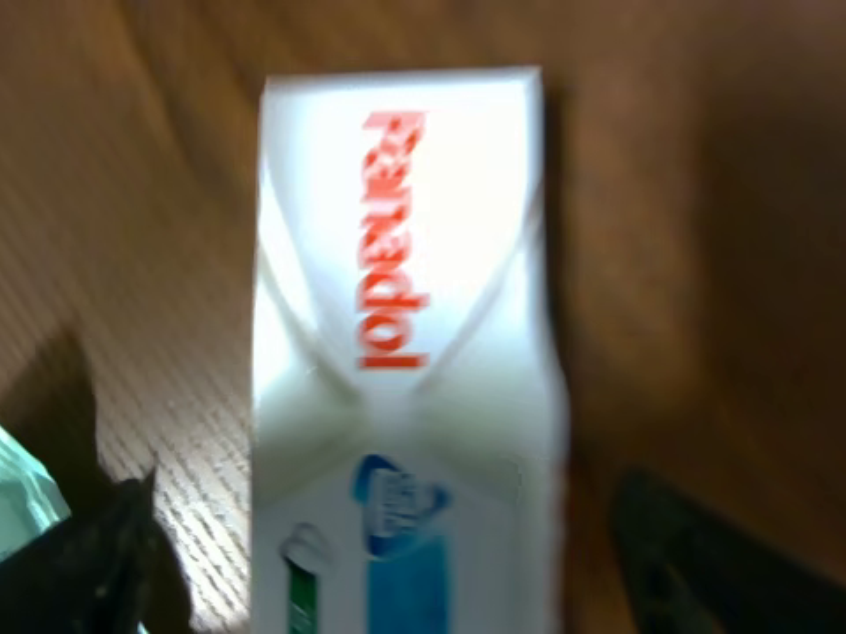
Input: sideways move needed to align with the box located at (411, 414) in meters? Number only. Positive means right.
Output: +0.008
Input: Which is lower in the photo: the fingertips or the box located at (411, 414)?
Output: the fingertips
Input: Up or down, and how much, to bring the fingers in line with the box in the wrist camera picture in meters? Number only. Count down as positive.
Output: -0.011
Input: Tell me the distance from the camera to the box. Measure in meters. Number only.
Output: 0.105
